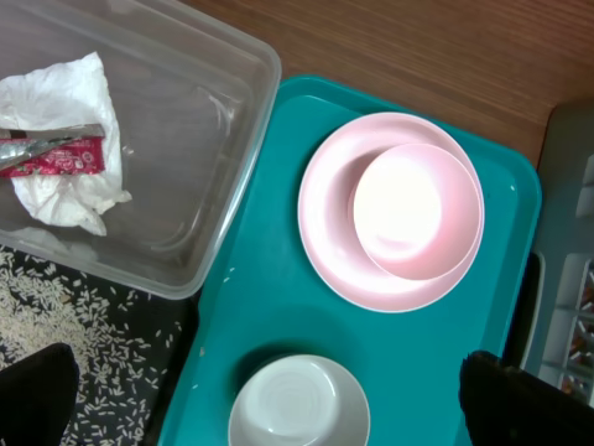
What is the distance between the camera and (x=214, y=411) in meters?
0.361

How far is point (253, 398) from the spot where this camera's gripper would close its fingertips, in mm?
300

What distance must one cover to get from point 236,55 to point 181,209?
144 millimetres

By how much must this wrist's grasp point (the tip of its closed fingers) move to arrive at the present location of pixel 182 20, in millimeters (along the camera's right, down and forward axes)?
(-72, -173, 176)

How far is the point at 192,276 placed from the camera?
26.3 centimetres

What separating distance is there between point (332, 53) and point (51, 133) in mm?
263

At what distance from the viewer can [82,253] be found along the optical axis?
309 mm

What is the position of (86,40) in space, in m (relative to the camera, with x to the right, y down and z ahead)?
(-0.187, -0.162, 0.343)

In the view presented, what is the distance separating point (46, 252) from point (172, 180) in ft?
0.443

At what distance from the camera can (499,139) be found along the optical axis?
436 mm

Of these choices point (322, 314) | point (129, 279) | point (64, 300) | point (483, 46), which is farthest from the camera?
point (483, 46)

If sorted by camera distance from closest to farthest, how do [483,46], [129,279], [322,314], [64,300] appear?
[129,279] → [64,300] → [322,314] → [483,46]

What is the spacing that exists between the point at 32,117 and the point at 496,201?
0.439m

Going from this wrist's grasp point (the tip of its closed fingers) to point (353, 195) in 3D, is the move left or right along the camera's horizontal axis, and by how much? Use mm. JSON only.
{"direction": "right", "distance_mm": 58}

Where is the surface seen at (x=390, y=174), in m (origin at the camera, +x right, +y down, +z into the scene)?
(0.089, -0.047, 0.393)

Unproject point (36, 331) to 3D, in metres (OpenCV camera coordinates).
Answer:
(-0.223, 0.093, 0.328)

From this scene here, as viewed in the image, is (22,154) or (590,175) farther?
(590,175)

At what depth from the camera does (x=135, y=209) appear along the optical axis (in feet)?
1.148

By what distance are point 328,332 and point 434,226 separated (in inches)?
5.81

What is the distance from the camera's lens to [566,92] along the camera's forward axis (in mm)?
456

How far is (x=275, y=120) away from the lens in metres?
0.379

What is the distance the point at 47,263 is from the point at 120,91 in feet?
0.538

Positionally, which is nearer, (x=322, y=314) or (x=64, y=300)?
(x=64, y=300)

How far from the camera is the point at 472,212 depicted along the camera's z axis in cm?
38.5

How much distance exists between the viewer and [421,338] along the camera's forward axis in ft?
1.338

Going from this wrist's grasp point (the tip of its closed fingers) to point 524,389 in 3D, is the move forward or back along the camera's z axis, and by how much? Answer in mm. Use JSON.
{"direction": "back", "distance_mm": 18}

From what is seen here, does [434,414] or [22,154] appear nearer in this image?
[22,154]
